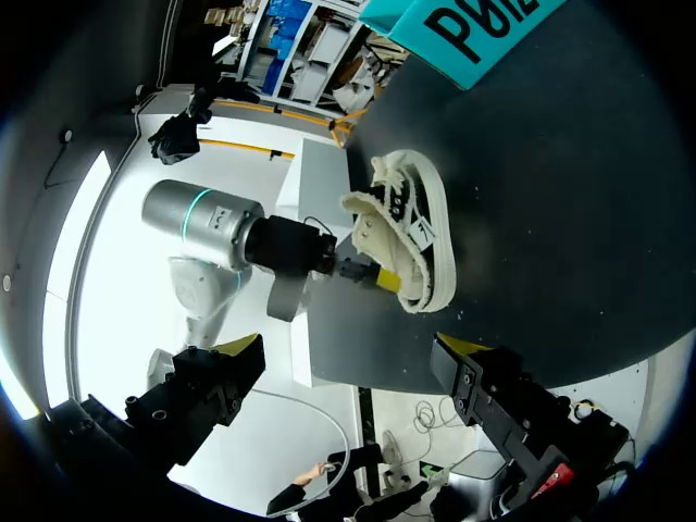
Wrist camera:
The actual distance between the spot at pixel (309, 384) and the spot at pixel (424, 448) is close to 86.6 centimeters.
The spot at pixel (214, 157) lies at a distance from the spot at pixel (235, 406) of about 217.1 centimeters.
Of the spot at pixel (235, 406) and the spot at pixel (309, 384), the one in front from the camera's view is the spot at pixel (235, 406).
